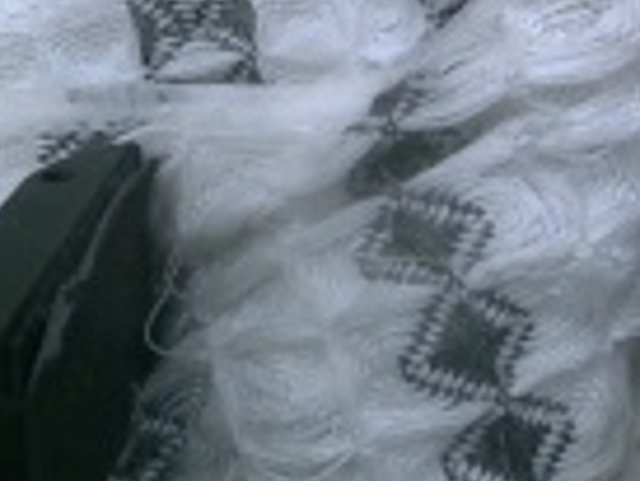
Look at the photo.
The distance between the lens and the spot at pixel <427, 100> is 3.6 inches.
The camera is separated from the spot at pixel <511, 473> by 3.5 inches.
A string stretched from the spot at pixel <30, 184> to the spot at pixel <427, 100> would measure 1.4 inches.
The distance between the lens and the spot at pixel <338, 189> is 3.7 inches.
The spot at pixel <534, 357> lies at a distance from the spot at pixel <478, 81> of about 1.0 inches.
